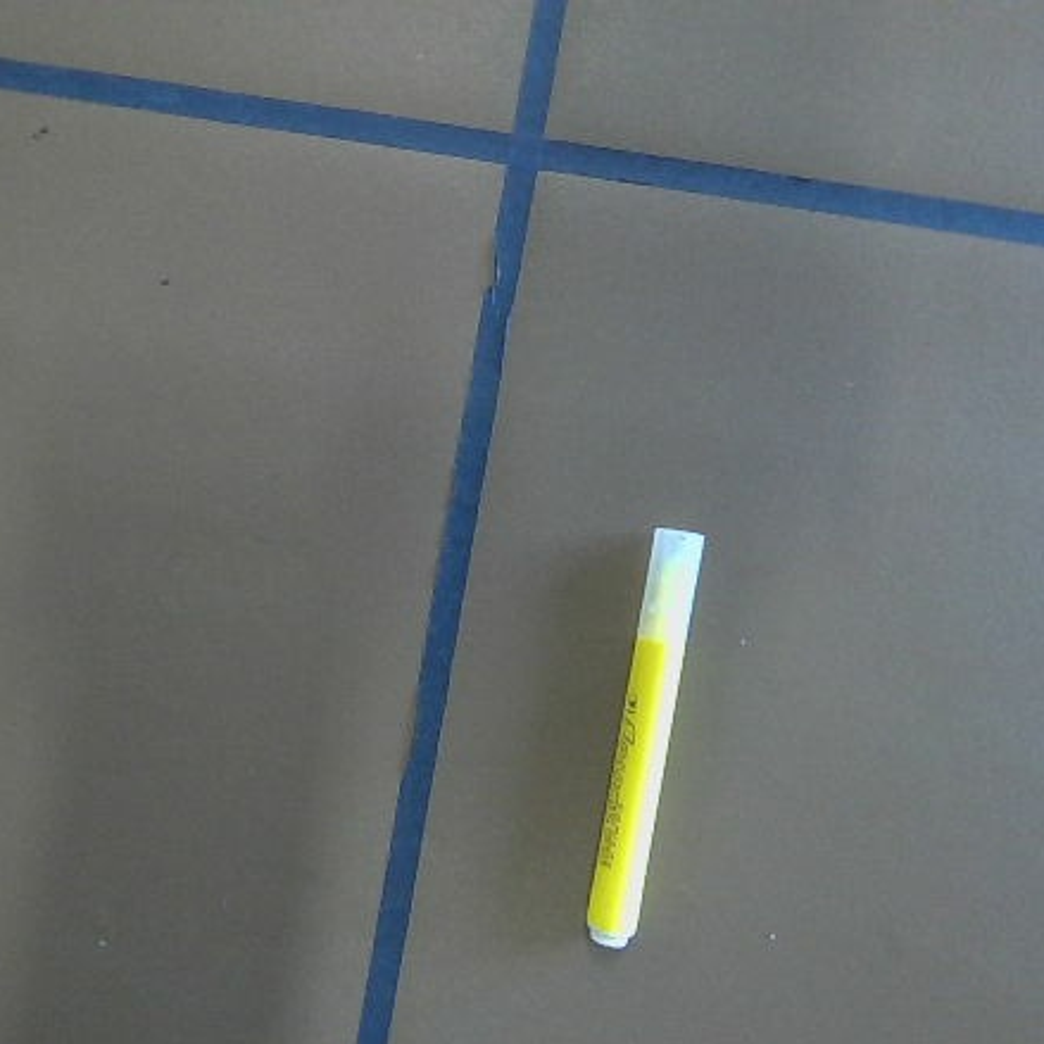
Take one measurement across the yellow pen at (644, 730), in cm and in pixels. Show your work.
True size ~ 13.2 cm
Edge pixels: (608, 944), (679, 532)
Size in the image = sqrt((679 - 608)**2 + (944 - 532)**2) = 418 px
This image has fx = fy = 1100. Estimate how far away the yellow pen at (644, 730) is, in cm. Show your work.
Depth = focal length * true size / size in the image = 1100 * 13.2 / 418 = 34.7 cm
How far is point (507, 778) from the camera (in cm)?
35.8
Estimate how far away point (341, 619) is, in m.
0.36
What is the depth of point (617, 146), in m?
0.36
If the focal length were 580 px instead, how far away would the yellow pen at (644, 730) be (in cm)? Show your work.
Depth = focal length * true size / size in the image = 580 * 13.2 / 418 = 18.3 cm
